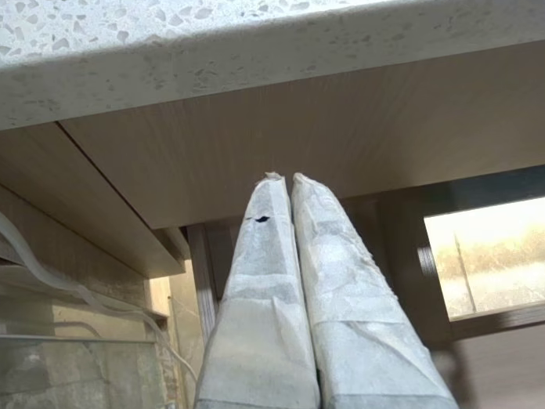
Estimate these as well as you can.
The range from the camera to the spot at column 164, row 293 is 0.792 m.
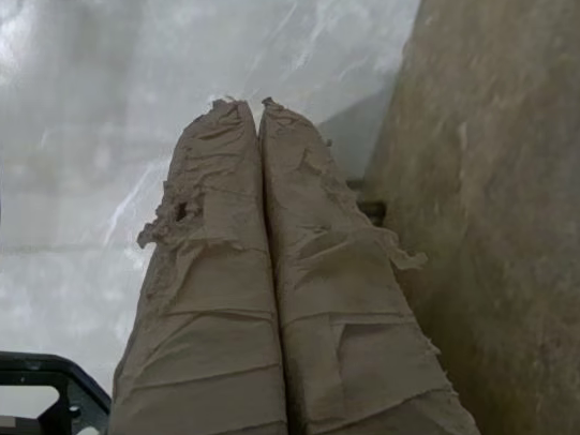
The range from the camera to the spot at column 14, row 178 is 0.747 m.
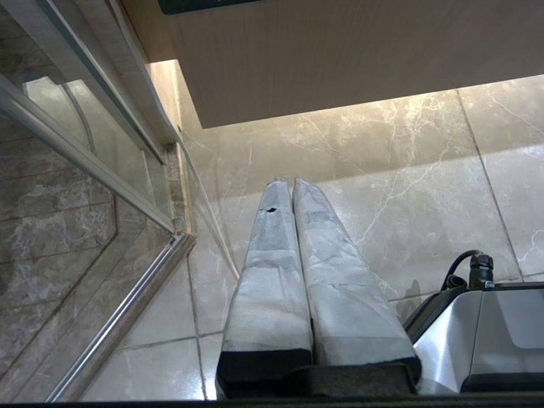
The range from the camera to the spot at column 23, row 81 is 0.226 m.
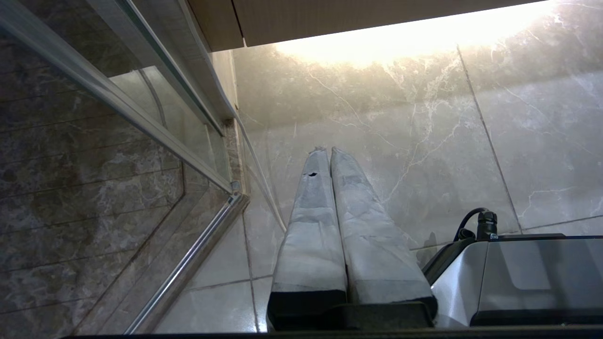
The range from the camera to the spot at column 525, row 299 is 0.343 m.
